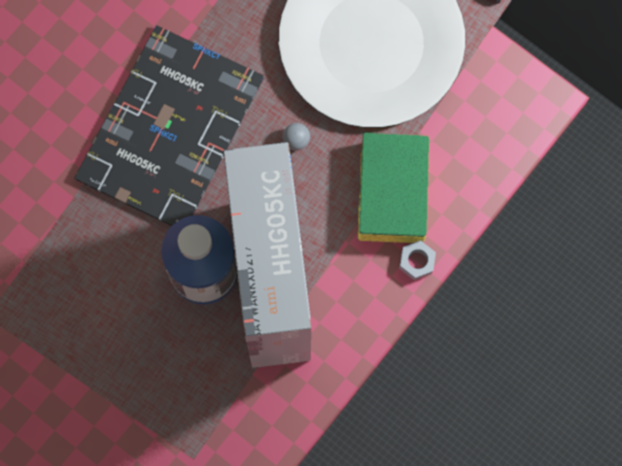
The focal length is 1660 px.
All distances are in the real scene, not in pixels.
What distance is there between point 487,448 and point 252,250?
46.28 inches

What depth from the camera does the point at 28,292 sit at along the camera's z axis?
1644 mm

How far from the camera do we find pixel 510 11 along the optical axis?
262.0cm

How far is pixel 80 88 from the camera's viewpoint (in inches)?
66.51

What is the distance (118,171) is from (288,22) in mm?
229

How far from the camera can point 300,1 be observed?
1.692 meters

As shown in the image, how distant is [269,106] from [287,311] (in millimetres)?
319

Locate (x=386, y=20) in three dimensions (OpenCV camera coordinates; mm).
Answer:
(77, -218, 1702)

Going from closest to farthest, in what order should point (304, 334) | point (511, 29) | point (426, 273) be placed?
point (304, 334)
point (426, 273)
point (511, 29)

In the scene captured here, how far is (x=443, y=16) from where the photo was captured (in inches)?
66.60

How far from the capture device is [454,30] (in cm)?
168.6

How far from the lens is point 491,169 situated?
1.673 m

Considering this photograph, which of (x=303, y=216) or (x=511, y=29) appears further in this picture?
(x=511, y=29)

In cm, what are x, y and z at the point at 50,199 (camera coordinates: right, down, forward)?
(-26.2, -3.4, 166.5)

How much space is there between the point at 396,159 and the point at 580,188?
3.419ft

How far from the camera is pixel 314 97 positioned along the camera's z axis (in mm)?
1669

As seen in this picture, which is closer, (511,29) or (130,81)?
(130,81)
